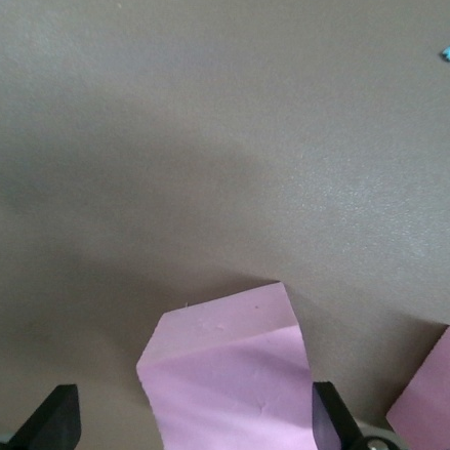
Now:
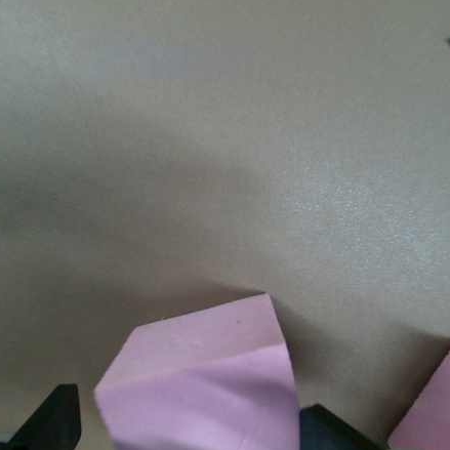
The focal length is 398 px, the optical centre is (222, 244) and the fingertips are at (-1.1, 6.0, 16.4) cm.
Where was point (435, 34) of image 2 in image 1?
[428, 49]
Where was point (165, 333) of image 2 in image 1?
[191, 318]
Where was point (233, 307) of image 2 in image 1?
[251, 294]
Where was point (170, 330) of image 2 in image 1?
[196, 315]
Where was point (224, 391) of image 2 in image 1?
[246, 366]
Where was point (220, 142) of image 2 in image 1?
[232, 148]
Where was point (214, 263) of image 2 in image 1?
[230, 257]
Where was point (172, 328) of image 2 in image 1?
[197, 313]
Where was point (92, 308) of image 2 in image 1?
[121, 296]
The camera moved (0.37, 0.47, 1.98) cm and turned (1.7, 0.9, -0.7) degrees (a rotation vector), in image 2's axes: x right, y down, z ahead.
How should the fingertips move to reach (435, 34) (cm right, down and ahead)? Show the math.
Same point in image 1: (428, 49)
Lens distortion: small
Without the rotation = (428, 49) rotated by (-1.7, -0.9, 0.7) degrees = (420, 67)
Parallax in y = 67 − 34 = 33 px
Pixels from centre = 67 − 244 = -177 px
Depth = (focal length × move down − pixels from centre × move ahead) / parallax = (398 × 0.47 − (-177) × 1.98) / 33 = (187.06 − (-350.46)) / 33 = 537.52 / 33 = 16.3 cm
Right of the camera = (x − centre x) × depth / focal length = (435 − 222) × 16.3 / 398 = 8.7 cm
Down from the camera = (y − centre y) × depth / focal length = (34 − 244) × 16.3 / 398 = -8.6 cm
From the fingertips = (right, down, depth) − fingertips = (8.7, -8.6, 16.3) − (-1.1, 6.0, 16.4) = (9.8, -14.6, -0.1) cm
Would closing now pinch that exact spot? no
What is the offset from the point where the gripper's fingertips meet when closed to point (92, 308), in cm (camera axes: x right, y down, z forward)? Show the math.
Same point in image 1: (121, 296)
Lens distortion: small
Without the rotation = (121, 296) rotated by (-1.7, -0.9, 0.7) degrees = (113, 307)
Parallax in x = 113 − 92 = 21 px
Pixels from centre = 113 − 222 = -109 px
Depth = (focal length × move right − pixels from centre × move ahead) / parallax = (398 × 0.37 − (-109) × 1.98) / 21 = (147.26 − (-215.82)) / 21 = 363.08 / 21 = 17.3 cm
Right of the camera = (x − centre x) × depth / focal length = (92 − 222) × 17.3 / 398 = -5.7 cm
Down from the camera = (y − centre y) × depth / focal length = (308 − 244) × 17.3 / 398 = 2.8 cm
From the fingertips = (right, down, depth) − fingertips = (-5.7, 2.8, 17.3) − (-1.1, 6.0, 16.4) = (-4.6, -3.2, 0.9) cm
Would closing now pinch that exact spot? no
